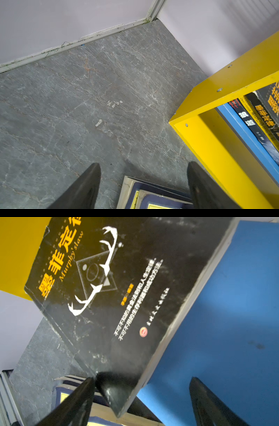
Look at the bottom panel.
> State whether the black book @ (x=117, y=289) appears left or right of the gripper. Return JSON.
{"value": "left"}
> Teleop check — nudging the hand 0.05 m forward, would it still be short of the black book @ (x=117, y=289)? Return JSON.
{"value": false}
